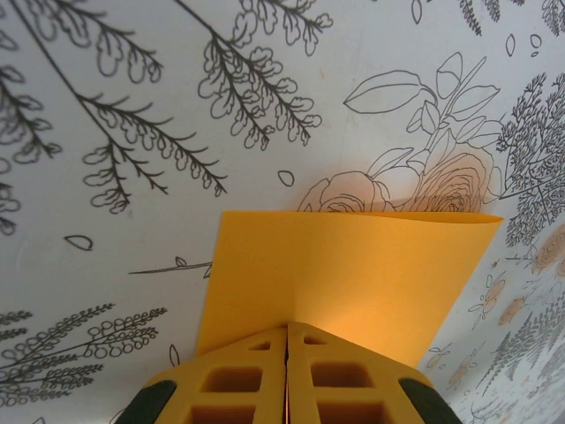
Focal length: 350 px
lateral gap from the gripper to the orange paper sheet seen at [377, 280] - right: 26 millimeters
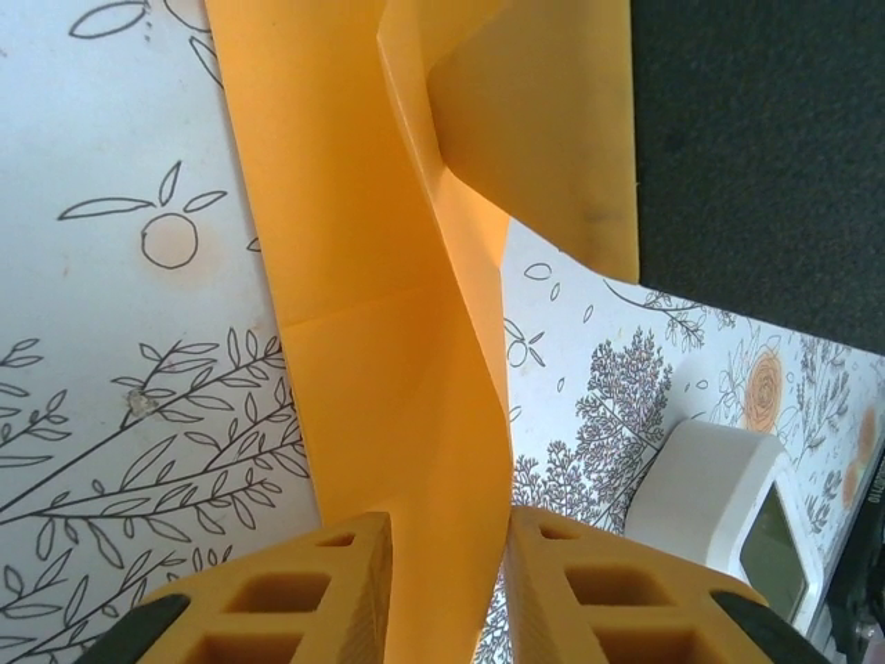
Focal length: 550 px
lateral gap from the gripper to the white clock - right: 77 millimeters
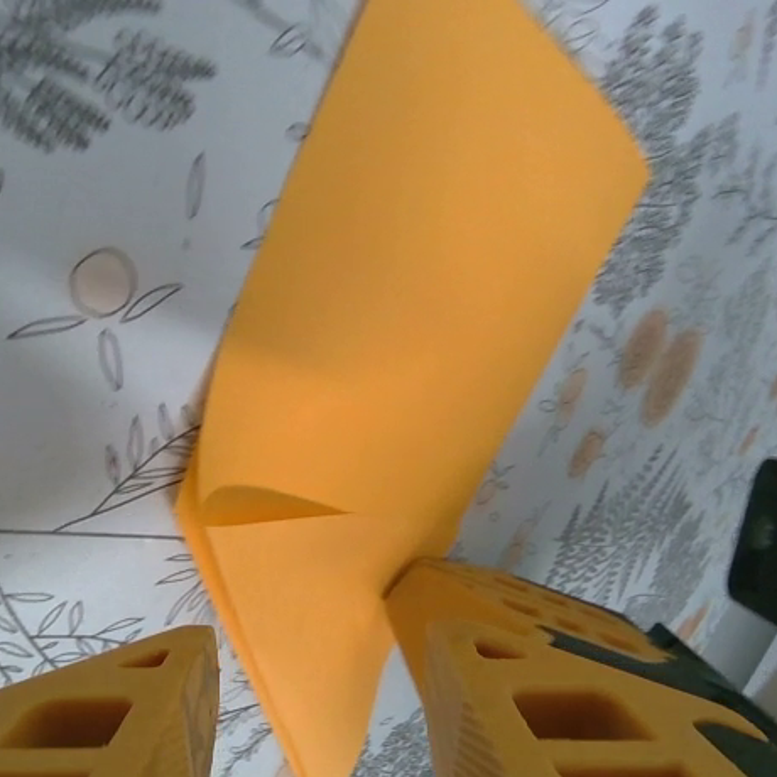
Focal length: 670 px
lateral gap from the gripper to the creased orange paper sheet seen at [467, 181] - right: 28 millimeters
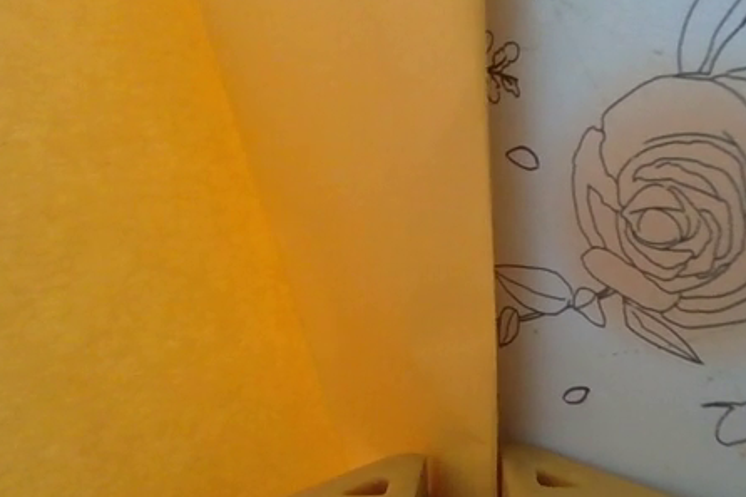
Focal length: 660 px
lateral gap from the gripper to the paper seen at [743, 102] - right: 25 millimeters
